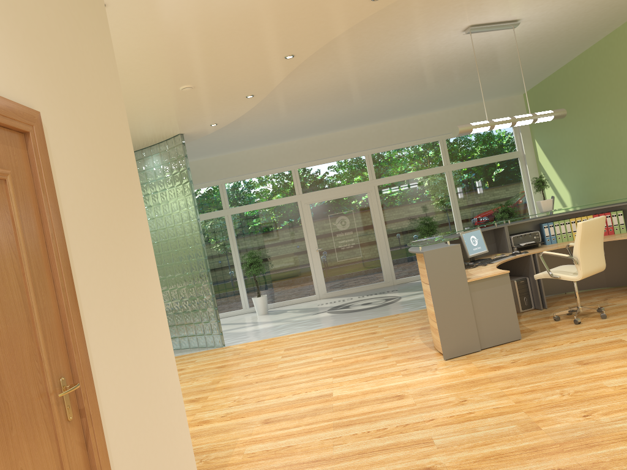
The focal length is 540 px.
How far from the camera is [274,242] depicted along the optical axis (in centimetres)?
1195

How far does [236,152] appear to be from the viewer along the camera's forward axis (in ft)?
38.8

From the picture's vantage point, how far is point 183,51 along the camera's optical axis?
16.6 feet

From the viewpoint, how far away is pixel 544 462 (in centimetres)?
293

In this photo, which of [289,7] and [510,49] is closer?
[289,7]

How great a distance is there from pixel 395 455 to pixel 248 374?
3175mm

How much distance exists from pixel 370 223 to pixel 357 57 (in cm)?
550

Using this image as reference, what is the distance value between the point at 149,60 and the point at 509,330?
4.38m

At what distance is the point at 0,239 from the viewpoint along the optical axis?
67.8 inches

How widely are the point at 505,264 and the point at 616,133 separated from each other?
3112 mm

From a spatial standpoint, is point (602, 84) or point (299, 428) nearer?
point (299, 428)

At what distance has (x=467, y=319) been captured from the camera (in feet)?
17.4

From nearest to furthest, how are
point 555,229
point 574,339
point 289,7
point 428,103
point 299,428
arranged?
point 299,428 < point 289,7 < point 574,339 < point 555,229 < point 428,103

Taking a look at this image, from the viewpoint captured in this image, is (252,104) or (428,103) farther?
(428,103)

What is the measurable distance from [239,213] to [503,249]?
636cm

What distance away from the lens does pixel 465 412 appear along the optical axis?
3853mm

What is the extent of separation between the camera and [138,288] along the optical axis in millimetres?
2775

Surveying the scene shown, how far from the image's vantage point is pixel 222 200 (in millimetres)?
11958

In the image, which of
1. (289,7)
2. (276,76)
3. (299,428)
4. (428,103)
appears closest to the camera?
(299,428)

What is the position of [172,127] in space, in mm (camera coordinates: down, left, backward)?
(-1555, 2042, -7857)

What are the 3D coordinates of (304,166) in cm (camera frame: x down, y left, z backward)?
(-151, 19, -1190)

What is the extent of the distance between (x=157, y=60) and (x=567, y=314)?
514cm

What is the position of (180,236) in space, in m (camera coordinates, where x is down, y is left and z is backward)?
(0.02, 2.11, -8.66)
